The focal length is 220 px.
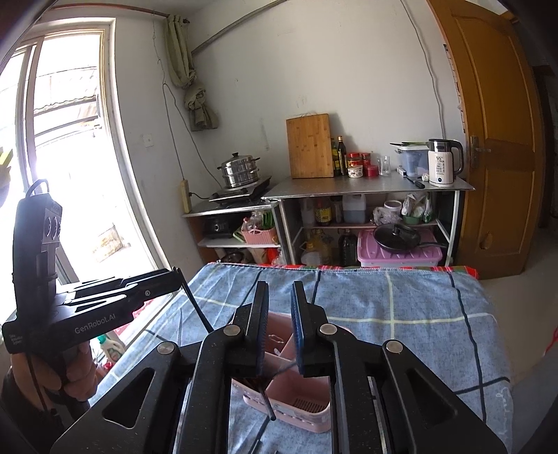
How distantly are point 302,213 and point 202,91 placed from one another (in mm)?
1244

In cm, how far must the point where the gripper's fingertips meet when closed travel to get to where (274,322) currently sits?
14.6

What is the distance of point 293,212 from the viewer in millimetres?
1365

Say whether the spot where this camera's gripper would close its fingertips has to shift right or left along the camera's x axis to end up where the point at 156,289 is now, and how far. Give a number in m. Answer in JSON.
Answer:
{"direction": "left", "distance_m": 0.100}

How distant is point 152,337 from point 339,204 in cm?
129.6

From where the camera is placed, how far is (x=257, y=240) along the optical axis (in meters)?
1.32

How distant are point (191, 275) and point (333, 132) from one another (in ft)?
4.72

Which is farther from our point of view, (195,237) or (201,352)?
(195,237)

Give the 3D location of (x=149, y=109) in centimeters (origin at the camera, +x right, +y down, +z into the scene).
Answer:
(-84.7, -82.9, 105.8)

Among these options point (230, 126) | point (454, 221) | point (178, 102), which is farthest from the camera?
point (230, 126)

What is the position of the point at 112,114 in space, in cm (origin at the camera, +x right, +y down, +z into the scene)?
(-103.0, -75.1, 87.7)

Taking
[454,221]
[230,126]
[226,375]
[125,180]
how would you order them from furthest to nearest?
[230,126], [125,180], [454,221], [226,375]

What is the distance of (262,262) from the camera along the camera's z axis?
5.462 feet

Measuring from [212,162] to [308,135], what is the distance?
0.82 metres

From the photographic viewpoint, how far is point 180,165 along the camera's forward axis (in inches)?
53.82

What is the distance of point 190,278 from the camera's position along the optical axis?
1.50 metres

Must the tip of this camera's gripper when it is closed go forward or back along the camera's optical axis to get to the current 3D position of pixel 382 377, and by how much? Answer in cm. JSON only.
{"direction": "back", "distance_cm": 7.4}

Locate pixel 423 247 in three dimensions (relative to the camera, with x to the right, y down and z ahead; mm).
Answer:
(852, 77, 1044)

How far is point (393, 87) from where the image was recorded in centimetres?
99.2

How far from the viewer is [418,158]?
3.213 feet

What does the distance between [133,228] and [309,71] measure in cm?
160.9

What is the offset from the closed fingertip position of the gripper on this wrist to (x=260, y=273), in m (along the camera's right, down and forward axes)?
(-0.045, 0.066, 0.429)

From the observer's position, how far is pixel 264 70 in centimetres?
122.2

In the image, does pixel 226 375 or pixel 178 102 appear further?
pixel 178 102

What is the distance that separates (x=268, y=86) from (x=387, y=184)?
106.0 cm

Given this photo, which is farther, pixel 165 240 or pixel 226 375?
pixel 165 240

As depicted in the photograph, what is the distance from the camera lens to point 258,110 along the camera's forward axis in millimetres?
1385
